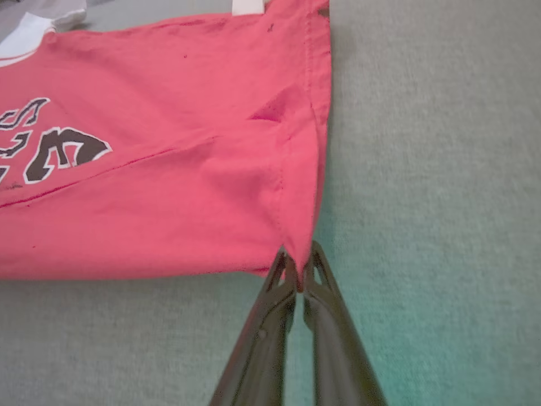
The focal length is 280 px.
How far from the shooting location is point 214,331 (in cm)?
13.8

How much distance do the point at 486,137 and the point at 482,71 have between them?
0.053 m

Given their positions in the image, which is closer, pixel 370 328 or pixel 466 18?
pixel 370 328

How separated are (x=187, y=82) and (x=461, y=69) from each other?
178 millimetres

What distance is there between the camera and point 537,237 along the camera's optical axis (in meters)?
0.115

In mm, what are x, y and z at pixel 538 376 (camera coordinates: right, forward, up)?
(103, 96, -68)

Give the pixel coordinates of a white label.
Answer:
[247,6]

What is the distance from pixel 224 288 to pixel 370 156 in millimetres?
107

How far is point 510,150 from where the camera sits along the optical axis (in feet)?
0.444

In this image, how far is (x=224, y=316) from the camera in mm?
140

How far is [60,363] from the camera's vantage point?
0.155 m

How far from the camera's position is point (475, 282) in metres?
0.115

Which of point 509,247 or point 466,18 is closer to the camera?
point 509,247

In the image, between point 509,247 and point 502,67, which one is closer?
point 509,247

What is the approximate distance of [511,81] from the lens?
155 mm

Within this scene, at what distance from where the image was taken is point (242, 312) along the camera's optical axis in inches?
5.42

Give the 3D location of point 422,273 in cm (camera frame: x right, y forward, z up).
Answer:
(7.0, 12.3, -3.2)

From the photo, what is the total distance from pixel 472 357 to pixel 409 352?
2.4cm
